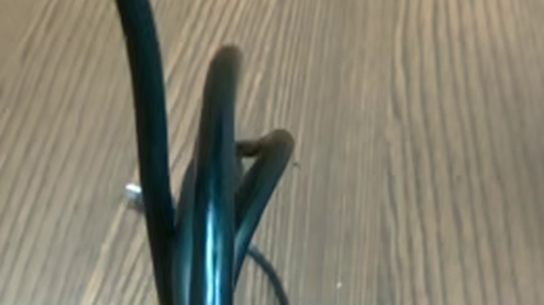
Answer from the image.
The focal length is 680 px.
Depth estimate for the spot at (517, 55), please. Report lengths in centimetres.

51.4 centimetres

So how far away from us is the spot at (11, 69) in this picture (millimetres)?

499 millimetres

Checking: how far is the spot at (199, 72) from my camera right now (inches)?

19.6 inches

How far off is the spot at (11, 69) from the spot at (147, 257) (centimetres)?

20.2 centimetres

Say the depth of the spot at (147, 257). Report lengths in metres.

0.399 metres

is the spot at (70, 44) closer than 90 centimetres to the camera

yep

